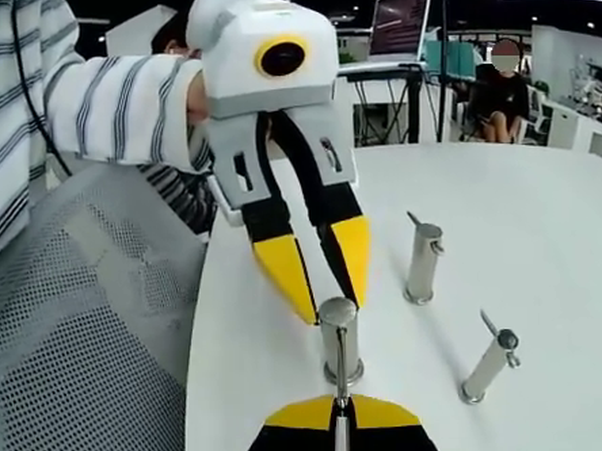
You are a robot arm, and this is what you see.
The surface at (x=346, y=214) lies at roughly 6.0 inches from the camera.
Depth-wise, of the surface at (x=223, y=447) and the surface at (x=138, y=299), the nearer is the surface at (x=223, y=447).
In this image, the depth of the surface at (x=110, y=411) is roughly 5.4 inches.
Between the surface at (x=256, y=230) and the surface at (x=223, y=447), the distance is 5.2 inches.
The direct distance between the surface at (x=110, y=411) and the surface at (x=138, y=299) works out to 4.0 inches.
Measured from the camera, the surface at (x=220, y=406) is 6.1 inches away.
